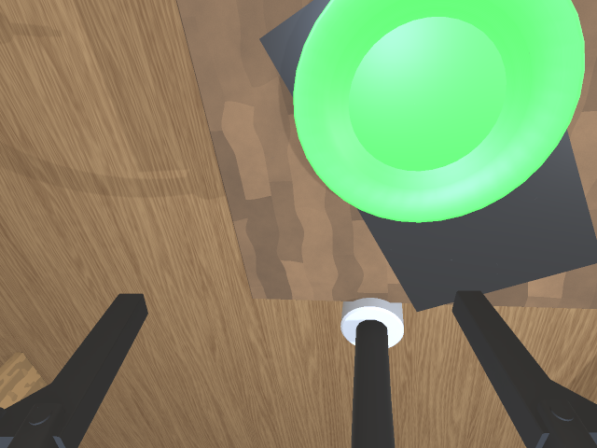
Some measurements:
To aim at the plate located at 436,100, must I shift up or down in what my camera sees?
Up.
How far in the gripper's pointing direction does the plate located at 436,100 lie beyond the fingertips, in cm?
Approximately 27.7 cm.
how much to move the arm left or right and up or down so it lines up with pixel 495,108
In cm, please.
Right by 19.3 cm, up by 1.5 cm.
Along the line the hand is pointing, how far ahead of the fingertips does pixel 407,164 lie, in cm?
Approximately 28.5 cm.
